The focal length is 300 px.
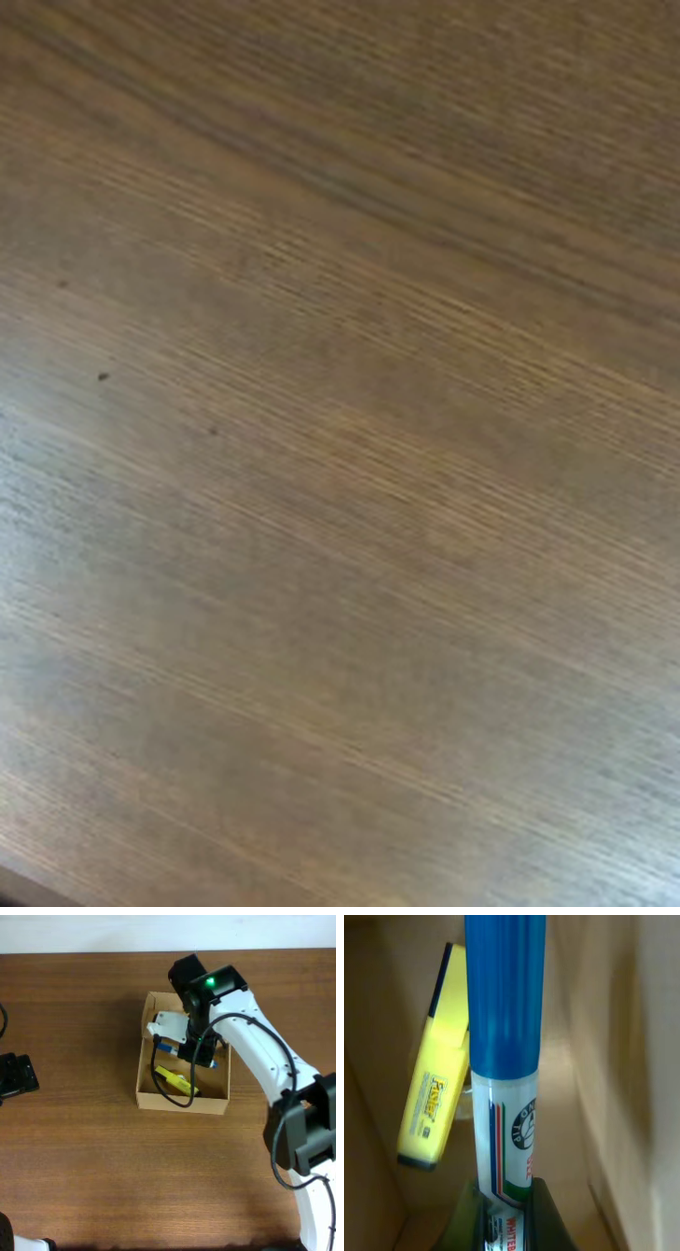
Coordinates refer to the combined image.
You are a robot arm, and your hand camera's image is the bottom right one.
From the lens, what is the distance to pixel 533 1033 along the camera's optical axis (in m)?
0.07

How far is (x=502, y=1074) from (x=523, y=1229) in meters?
0.04

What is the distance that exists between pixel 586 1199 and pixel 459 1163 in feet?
0.30

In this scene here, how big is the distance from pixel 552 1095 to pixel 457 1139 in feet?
0.22

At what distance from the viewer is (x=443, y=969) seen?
12.8cm

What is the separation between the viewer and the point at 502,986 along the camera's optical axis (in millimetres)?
59

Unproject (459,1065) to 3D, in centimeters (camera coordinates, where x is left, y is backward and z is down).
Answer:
(2.5, -14.2, -0.8)

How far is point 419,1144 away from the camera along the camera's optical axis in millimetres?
158

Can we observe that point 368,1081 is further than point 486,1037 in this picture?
Yes

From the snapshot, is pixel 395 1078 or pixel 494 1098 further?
pixel 395 1078

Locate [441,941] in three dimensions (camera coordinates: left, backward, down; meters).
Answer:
(0.036, -0.154, -0.073)

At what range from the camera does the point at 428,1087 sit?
0.15m

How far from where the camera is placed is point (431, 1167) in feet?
0.54

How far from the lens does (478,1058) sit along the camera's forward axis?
2.61 inches

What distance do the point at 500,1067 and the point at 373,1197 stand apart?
0.15 metres

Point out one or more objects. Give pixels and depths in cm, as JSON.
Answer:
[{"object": "yellow highlighter", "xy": [433, 1092], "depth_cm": 14.8}, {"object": "blue cap", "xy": [505, 1055], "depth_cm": 6.4}]

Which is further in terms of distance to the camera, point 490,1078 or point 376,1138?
point 376,1138

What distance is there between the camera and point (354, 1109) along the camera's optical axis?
0.17m
